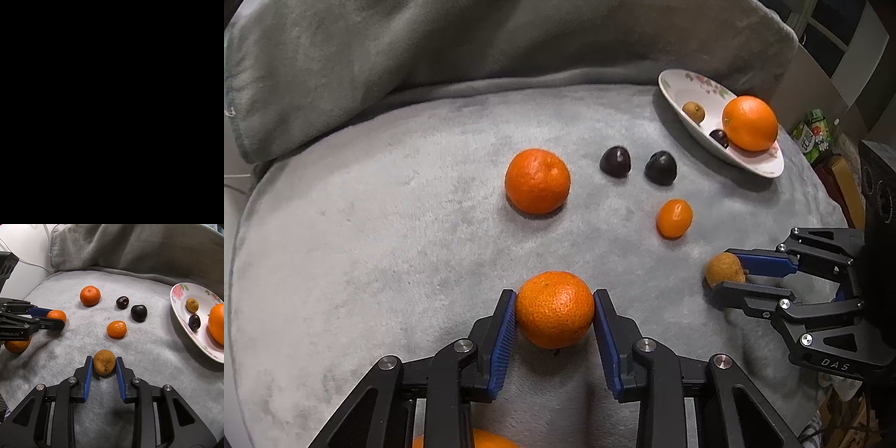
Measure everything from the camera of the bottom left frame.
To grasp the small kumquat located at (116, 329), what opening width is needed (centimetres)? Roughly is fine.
3
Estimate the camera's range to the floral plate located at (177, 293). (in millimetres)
148
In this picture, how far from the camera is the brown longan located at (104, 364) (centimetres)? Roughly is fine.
11
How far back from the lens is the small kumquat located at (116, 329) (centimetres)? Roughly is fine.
14
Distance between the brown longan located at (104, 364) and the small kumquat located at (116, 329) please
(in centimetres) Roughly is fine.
5
